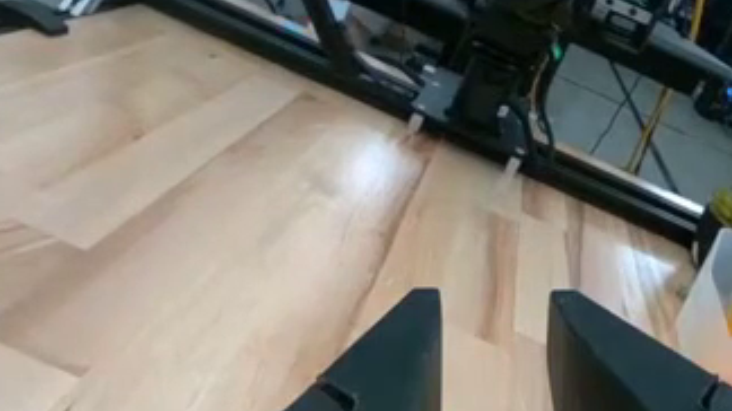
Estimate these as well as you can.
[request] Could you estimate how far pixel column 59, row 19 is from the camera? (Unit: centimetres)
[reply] About 61.3 centimetres.
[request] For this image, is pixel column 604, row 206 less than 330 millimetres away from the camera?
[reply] No.
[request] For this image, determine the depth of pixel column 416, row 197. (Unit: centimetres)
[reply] About 57.9 centimetres.
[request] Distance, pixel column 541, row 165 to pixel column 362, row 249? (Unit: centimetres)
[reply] About 31.2 centimetres.
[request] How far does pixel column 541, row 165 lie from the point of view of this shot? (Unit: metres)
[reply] About 0.723 metres.
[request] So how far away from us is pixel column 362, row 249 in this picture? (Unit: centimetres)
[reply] About 47.7 centimetres.
